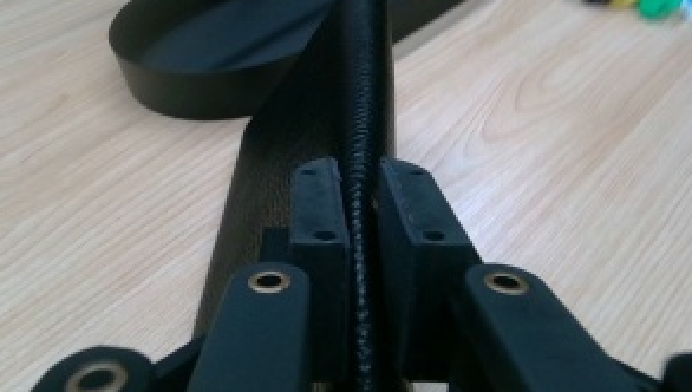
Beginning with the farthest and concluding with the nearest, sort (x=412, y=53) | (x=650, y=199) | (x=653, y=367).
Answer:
(x=412, y=53), (x=650, y=199), (x=653, y=367)

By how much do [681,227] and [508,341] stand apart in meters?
0.177

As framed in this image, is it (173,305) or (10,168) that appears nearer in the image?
(173,305)

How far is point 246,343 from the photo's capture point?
0.059m

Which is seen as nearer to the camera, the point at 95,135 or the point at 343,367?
the point at 343,367

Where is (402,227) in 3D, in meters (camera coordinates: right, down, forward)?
(0.009, 0.005, 0.083)

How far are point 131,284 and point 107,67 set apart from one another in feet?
0.624

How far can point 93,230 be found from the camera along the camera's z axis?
0.727ft

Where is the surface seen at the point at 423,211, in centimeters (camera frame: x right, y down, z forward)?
(1.3, 0.2, 8.7)

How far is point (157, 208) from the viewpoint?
0.228 m

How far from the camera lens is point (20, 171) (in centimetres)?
25.5

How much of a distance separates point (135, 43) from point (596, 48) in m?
0.280

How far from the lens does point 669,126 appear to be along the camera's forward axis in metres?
0.243

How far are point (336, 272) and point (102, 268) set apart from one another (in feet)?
0.533

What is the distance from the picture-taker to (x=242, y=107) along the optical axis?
26.8 cm

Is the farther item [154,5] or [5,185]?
[154,5]

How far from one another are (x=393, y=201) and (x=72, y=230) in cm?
18.6

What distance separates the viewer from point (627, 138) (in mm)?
239

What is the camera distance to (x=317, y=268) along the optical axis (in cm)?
7.9

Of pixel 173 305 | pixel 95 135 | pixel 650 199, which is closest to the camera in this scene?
pixel 173 305

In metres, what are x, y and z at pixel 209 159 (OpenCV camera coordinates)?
(-0.069, -0.018, 0.250)

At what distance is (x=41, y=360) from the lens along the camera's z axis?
178 mm

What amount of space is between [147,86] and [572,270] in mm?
223
